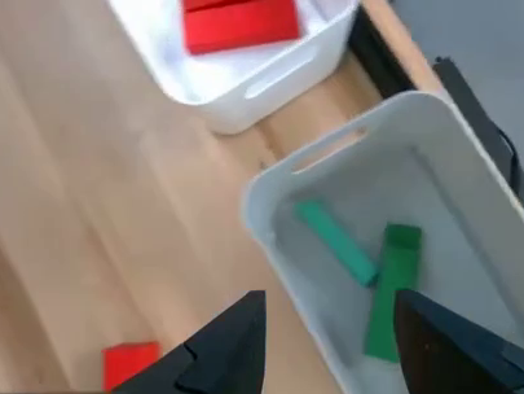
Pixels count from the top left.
<question>What tool-frame translation puts the tip on the orange-red block @ column 130, row 357?
A. left: 5.0 in, then up: 5.0 in, then forward: 5.7 in
B. left: 5.0 in, then down: 5.0 in, then forward: 5.7 in
C. right: 5.0 in, then down: 5.0 in, then forward: 5.7 in
D. right: 5.0 in, then up: 5.0 in, then forward: 5.7 in</question>
<answer>B.</answer>
<question>On which side, left or right, of the fingers is the green block @ column 404, row 235?
A. left
B. right</question>
<answer>B.</answer>
<question>how far in front of the tool tip is the green block @ column 404, row 235, along the approach
A. 7.3 in
B. 13.8 in
C. 26.2 in</question>
<answer>A.</answer>
